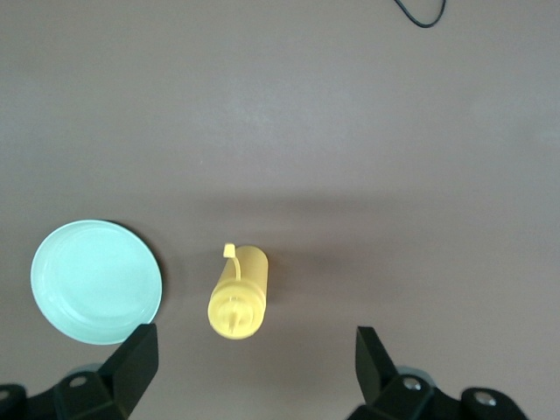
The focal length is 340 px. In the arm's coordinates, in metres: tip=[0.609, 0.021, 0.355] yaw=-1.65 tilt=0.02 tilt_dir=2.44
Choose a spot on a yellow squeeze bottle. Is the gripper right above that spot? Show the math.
Yellow squeeze bottle: pixel (238, 299)
Going straight down, the gripper lands at: (275, 219)
Error right in the image ≈ -0.036 m
Error up in the image ≈ -0.059 m
Image right, in the arm's axes = (cos(yaw), sin(yaw)) = (cos(-1.65), sin(-1.65)) = (-0.079, -0.997)
Image up, in the arm's axes = (-sin(yaw), cos(yaw)) = (0.997, -0.079)
Move = error right × image right + error up × image up = -0.036 × (-0.079, -0.997) + (-0.059) × (0.997, -0.079) = (-0.056, 0.041) m
Target = tip + move = (0.609, 0.021) + (-0.056, 0.041) = (0.553, 0.062) m
Length of the move = √((-0.056)² + 0.041²) = 0.069 m
Lined up (within 0.02 m)? 0.069 ≥ 0.02, so no
